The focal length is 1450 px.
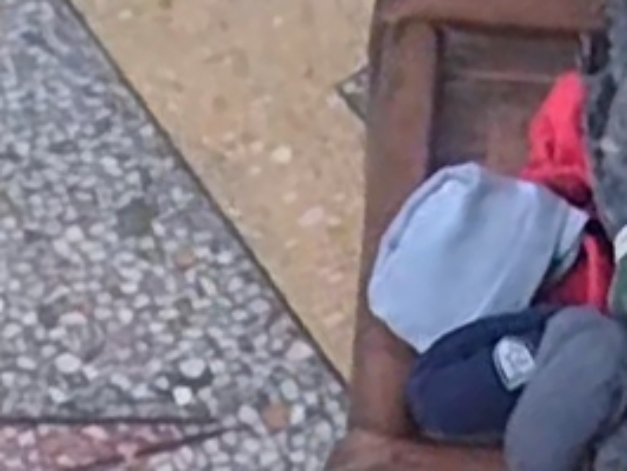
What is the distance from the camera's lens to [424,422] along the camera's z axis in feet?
2.198

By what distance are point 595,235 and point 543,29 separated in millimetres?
186

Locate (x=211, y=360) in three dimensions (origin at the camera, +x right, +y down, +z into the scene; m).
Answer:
(-0.073, 0.091, 1.056)

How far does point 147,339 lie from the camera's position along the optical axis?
1.068 m

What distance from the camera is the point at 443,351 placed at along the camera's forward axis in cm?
66.2

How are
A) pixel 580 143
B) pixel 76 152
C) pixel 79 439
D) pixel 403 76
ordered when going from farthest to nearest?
pixel 76 152 → pixel 79 439 → pixel 403 76 → pixel 580 143

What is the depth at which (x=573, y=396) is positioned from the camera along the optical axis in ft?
1.998

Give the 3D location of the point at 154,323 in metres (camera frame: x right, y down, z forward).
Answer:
(-0.116, 0.064, 1.077)

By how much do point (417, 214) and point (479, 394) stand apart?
10.4cm

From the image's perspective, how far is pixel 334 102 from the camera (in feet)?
3.986

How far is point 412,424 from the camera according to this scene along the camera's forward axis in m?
0.672

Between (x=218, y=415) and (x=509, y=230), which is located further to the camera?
(x=218, y=415)

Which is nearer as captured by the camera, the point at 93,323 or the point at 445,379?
the point at 445,379

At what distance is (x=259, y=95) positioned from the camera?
122.0cm

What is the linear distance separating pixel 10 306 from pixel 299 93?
0.305 m

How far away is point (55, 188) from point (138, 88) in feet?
0.409

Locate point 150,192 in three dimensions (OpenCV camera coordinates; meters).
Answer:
(-0.128, -0.034, 1.155)

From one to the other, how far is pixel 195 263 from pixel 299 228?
8.9 centimetres

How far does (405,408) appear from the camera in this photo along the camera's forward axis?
677 mm

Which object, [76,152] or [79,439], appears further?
[76,152]

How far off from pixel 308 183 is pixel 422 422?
1.695ft

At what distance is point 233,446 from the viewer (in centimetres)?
101.3

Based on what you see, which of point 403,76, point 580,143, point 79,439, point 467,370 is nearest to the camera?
point 467,370
